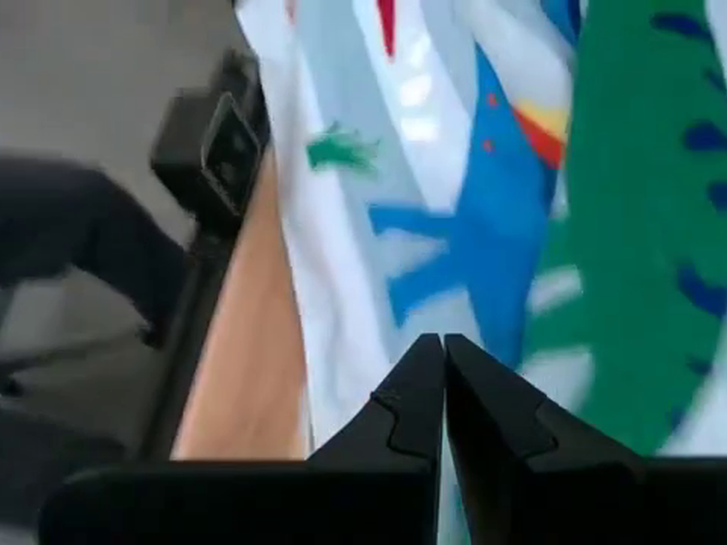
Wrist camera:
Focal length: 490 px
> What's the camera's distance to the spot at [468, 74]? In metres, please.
0.278
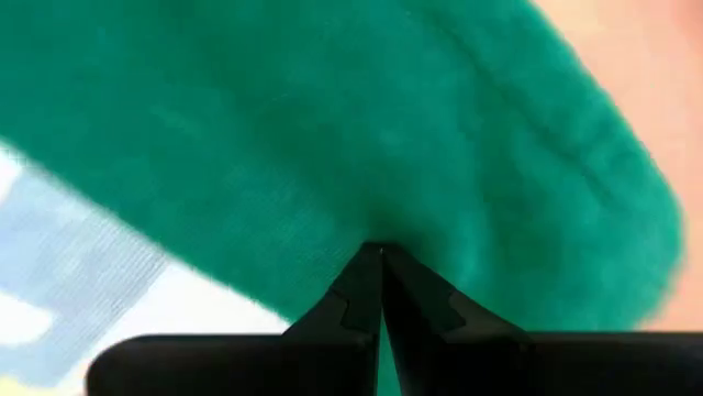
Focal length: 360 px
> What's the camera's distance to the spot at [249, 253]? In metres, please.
0.103
